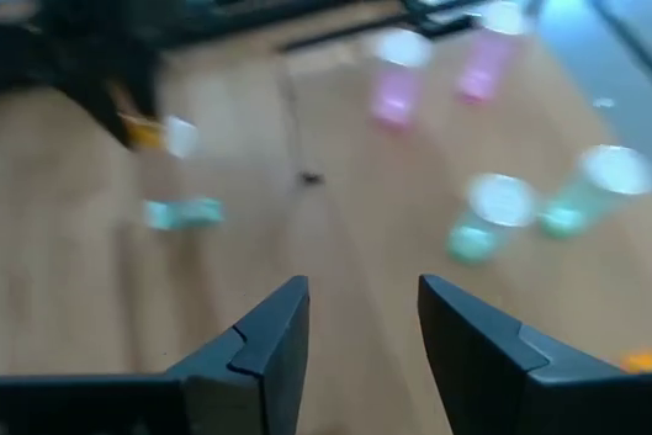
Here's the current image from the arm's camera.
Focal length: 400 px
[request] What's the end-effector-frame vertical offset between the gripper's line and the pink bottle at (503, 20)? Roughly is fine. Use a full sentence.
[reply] The up/down move of the end effector in its own frame that lines it up with the pink bottle at (503, 20) is 8 cm up.
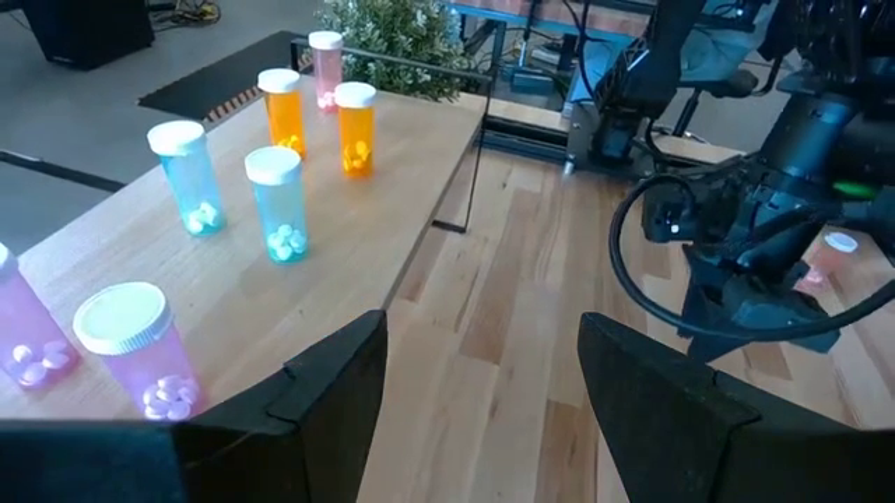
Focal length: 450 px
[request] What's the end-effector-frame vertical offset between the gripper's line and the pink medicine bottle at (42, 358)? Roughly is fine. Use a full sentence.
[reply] The up/down move of the end effector in its own frame that lines it up with the pink medicine bottle at (42, 358) is 5 cm down.
